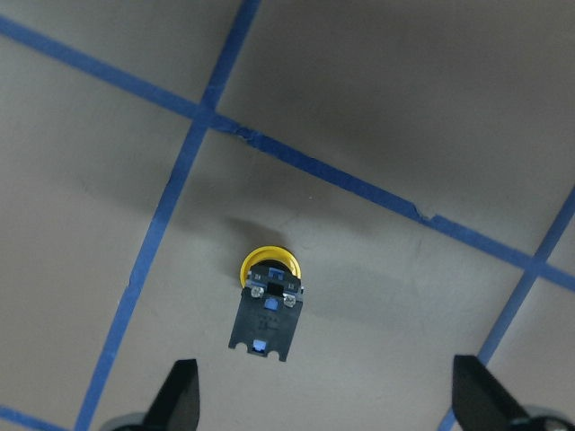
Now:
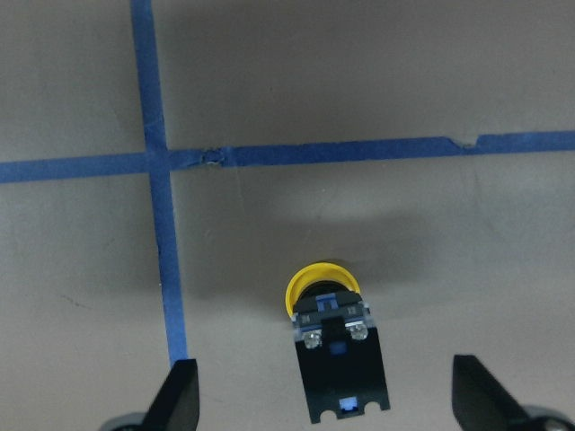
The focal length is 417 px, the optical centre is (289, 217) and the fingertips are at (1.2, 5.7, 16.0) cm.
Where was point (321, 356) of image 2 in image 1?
[257, 305]
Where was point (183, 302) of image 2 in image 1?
[167, 227]
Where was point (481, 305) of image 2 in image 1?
[379, 334]
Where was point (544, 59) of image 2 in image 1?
[505, 184]
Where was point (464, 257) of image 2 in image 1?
[385, 294]
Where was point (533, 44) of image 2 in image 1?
[503, 170]
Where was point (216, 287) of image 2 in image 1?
[197, 228]
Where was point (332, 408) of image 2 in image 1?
[247, 343]
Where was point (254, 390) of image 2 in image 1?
[186, 318]
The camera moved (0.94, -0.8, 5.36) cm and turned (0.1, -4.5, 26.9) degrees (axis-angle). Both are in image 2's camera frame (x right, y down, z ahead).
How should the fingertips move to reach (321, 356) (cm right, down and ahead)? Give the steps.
Match in image 1: (257, 305)
Lens distortion: small
With the camera's turn undone = (257, 305) rotated by (-0.1, 4.5, -26.9) degrees = (332, 303)
Shift in y = 303 − 356 = -53 px
Pixels from centre = 303 − 217 = 86 px
Depth = (focal length × move down − pixels from centre × move ahead) ÷ shift = (417 × (-0.8) − 86 × 5.36) ÷ (-53) = (-333.6 − 460.96) ÷ (-53) = -794.56 ÷ (-53) = 15.0 cm
Right of the camera = (x − centre x) × depth ÷ focal length = (321 − 289) × 15.0 ÷ 417 = 1.2 cm
Down from the camera = (y − centre y) × depth ÷ focal length = (356 − 217) × 15.0 ÷ 417 = 5.0 cm
From the fingertips = (right, down, depth) − fingertips = (1.2, 5.0, 15.0) − (1.2, 5.7, 16.0) = (0.0, -0.7, -1.0) cm
Between the fingers? yes
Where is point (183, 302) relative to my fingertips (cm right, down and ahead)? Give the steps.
Match in image 1: (167, 227)
Lens distortion: small
With the camera's turn undone = (167, 227) rotated by (-0.1, 4.5, -26.9) degrees = (218, 273)
Shift in x = 218 − 183 = 35 px
Pixels from centre = 218 − 289 = -71 px
Depth = (focal length × move right − pixels from centre × move ahead) ÷ shift = (417 × 0.94 − (-71) × 5.36) ÷ 35 = (391.98 − (-380.56)) ÷ 35 = 772.54 ÷ 35 = 22.1 cm
Right of the camera = (x − centre x) × depth ÷ focal length = (183 − 289) × 22.1 ÷ 417 = -5.6 cm
Down from the camera = (y − centre y) × depth ÷ focal length = (302 − 217) × 22.1 ÷ 417 = 4.5 cm
From the fingertips = (right, down, depth) − fingertips = (-5.6, 4.5, 22.1) − (1.2, 5.7, 16.0) = (-6.8, -1.2, 6.1) cm
Between the fingers? no
